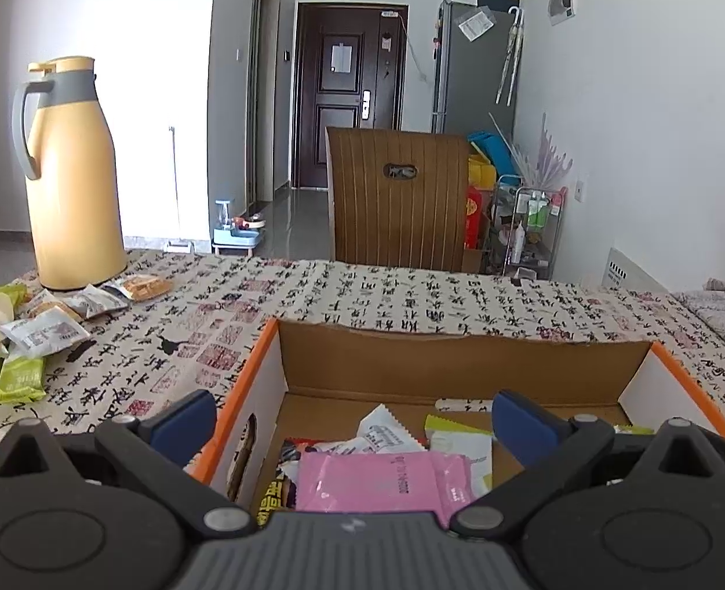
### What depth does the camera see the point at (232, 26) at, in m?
2.522 meters

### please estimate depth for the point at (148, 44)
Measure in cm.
218.5 centimeters

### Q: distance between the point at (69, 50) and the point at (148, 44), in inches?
27.7 inches

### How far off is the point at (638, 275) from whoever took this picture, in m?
1.232 meters

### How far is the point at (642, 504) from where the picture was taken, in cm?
5.5 centimeters

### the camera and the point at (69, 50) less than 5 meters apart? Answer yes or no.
Yes

